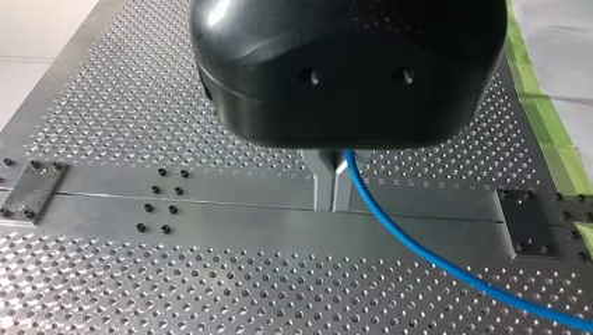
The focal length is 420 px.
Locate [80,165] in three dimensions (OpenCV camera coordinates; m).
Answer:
(-0.301, -0.021, 0.582)

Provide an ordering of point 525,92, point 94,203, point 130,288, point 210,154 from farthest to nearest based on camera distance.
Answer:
point 525,92 → point 210,154 → point 94,203 → point 130,288

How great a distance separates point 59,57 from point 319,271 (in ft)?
1.977

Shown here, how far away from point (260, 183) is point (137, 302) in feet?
0.680

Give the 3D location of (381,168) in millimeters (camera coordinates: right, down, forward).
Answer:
(111, -17, 590)

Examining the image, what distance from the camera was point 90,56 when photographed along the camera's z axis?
74.7cm

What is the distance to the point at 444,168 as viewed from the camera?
592mm

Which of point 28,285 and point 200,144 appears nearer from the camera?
point 28,285

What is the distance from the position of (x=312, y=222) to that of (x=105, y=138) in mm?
329

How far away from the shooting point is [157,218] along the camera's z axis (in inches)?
20.76

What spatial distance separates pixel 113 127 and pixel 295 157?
0.275 metres

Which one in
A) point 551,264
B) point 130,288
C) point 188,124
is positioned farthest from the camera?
point 188,124

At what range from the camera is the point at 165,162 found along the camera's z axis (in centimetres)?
58.8

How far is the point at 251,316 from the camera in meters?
0.449

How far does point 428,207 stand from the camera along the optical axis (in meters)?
0.548

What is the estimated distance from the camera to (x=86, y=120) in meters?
0.640

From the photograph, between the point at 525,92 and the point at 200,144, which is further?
the point at 525,92

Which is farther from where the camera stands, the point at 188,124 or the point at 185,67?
the point at 185,67

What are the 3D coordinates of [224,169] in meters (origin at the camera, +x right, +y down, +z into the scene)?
(-0.105, -0.015, 0.582)

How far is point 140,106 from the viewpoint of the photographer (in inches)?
26.08

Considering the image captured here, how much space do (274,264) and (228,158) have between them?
18.1cm

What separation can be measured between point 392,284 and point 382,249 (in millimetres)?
45

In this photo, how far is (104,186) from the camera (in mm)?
559
